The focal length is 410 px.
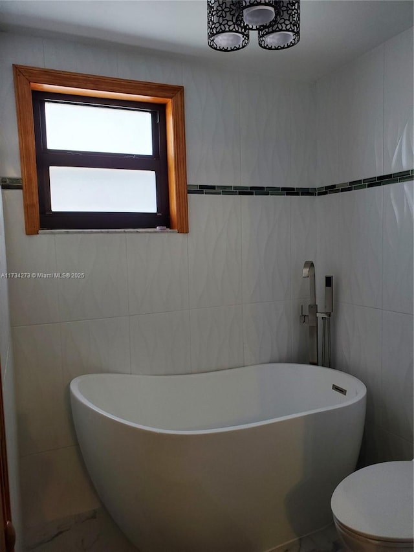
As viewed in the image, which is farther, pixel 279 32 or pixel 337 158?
pixel 337 158

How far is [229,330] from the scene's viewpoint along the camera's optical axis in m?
2.67

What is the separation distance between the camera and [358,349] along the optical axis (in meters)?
2.56

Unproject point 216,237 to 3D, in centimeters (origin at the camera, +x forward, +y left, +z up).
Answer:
(261, -6, 24)

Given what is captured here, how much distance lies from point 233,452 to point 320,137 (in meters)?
2.13

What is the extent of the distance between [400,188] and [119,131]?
65.2 inches

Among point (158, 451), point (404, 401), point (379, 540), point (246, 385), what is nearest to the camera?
point (379, 540)

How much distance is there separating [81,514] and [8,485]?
1.39 meters

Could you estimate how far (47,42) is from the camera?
2135 millimetres

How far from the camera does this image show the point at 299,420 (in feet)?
6.14

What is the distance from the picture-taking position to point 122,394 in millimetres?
2332

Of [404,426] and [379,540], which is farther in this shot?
[404,426]

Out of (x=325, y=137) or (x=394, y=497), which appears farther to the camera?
(x=325, y=137)

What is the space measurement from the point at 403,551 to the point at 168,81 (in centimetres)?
250

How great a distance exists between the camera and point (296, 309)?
2.87 metres

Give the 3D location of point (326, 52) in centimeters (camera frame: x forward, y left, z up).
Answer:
(236, -70, 129)

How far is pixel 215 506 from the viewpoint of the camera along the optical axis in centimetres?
176

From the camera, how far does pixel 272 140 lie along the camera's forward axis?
272cm

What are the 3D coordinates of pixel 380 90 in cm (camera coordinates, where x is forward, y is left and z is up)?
(231, -98, 105)

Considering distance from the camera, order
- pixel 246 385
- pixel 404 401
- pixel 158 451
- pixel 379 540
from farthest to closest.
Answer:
1. pixel 246 385
2. pixel 404 401
3. pixel 158 451
4. pixel 379 540

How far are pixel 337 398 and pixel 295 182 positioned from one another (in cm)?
144

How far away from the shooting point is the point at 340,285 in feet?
8.82

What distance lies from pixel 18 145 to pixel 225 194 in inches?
47.8
